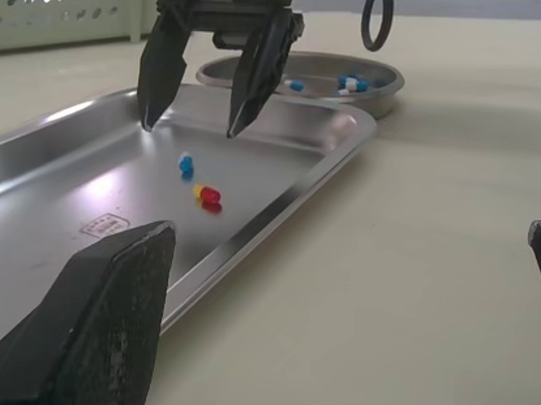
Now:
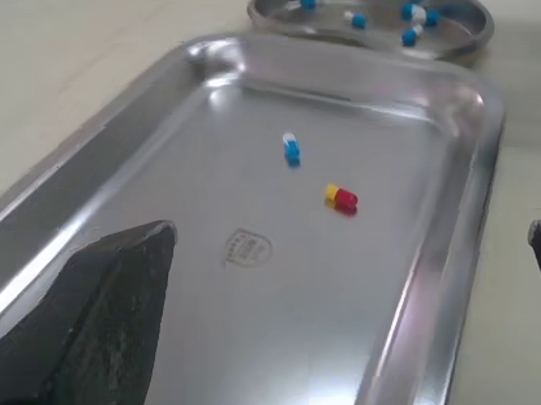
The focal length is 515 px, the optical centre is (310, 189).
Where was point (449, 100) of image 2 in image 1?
[337, 133]
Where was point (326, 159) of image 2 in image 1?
[212, 172]
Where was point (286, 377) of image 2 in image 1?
hidden
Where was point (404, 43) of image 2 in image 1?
hidden
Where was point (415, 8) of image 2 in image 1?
[349, 79]
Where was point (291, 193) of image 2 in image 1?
[168, 192]
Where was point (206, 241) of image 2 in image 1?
[75, 219]
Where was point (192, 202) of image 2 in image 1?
[81, 194]
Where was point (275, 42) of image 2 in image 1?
[204, 89]
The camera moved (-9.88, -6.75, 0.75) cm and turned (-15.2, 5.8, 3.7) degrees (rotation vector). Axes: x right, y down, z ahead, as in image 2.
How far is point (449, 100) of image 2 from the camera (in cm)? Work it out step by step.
Same point in image 1: (337, 133)
Lens distortion: small
Without the rotation = (337, 133) rotated by (15.2, -5.8, -3.7) degrees = (276, -13)
Disparity in x = 276 - 449 = -173 px
Pixels from centre = 276 - 310 = -34 px
Depth = (focal length * move right - pixels from centre * move ahead) / disparity = (515 * (-9.88) - (-34) * 0.75) / (-173) = (-5088.2 - (-25.5)) / (-173) = -5062.7 / (-173) = 29.3 cm
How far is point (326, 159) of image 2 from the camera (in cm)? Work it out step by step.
Same point in image 1: (212, 172)
Lens distortion: small
Without the rotation = (212, 172) rotated by (15.2, -5.8, -3.7) degrees = (145, 37)
Disparity in x = 145 - 326 = -181 px
Pixels from centre = 145 - 310 = -165 px
Depth = (focal length * move right - pixels from centre * move ahead) / disparity = (515 * (-9.88) - (-165) * 0.75) / (-181) = (-5088.2 - (-123.75)) / (-181) = -4964.45 / (-181) = 27.4 cm
